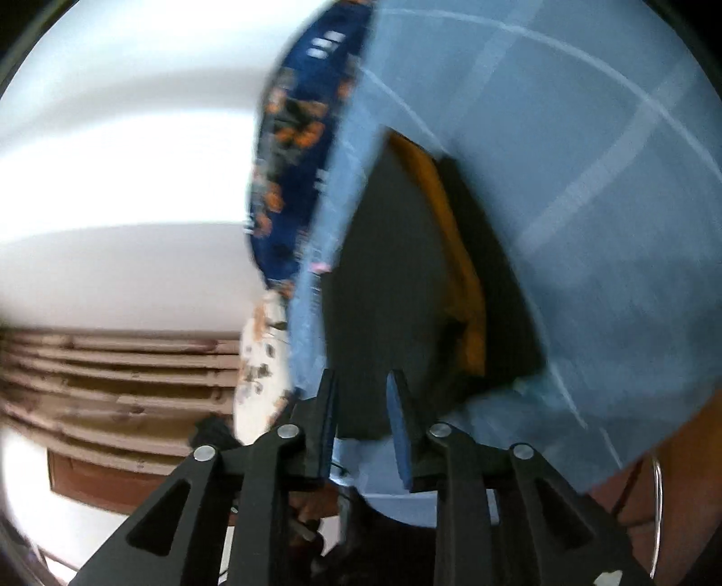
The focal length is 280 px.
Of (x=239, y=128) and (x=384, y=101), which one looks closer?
(x=384, y=101)

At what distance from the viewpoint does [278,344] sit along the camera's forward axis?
91.2 centimetres

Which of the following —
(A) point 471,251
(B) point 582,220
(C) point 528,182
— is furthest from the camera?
(A) point 471,251

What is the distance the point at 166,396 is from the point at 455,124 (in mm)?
1394

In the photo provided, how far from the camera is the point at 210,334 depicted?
1.27m

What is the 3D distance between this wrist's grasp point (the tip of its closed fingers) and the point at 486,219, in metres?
0.12

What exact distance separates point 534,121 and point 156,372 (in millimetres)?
1474

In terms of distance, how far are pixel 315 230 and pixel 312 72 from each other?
1.105ft

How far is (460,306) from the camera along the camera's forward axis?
0.478 feet

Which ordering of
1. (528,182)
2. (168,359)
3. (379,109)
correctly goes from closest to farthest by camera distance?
(528,182)
(379,109)
(168,359)

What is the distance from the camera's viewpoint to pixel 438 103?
187 mm

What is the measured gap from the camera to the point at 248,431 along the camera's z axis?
89.3cm

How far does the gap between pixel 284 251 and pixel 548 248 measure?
63.6cm

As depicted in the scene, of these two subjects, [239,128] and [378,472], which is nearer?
[378,472]

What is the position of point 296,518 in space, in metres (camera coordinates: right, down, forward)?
(-0.084, 0.282, 0.280)

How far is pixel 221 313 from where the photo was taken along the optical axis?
1.15m

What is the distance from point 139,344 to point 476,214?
150.2 cm

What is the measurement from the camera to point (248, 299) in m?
1.12

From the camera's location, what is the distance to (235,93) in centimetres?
45.2

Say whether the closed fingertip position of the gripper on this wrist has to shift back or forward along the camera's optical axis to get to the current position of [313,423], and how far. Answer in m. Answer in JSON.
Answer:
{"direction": "back", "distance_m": 0.043}

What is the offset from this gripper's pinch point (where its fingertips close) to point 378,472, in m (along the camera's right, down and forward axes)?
(0.018, 0.135, 0.119)

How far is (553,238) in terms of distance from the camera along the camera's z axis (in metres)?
0.11

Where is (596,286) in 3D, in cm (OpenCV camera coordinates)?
(10.9, -0.9, 9.2)

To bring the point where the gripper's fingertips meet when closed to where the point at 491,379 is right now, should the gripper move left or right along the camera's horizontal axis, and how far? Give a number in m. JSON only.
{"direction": "right", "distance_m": 0.080}

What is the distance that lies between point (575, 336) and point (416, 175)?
0.14 m

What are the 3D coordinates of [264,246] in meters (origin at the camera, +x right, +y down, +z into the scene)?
(-0.253, -0.157, 0.692)
